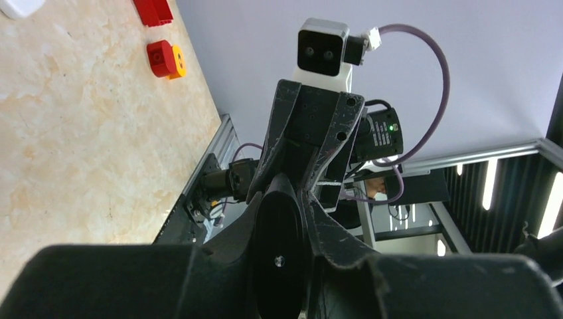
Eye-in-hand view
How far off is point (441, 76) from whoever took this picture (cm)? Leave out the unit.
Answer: 79.2
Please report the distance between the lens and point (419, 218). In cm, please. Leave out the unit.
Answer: 547.1
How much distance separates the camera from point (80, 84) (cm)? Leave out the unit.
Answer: 36.6
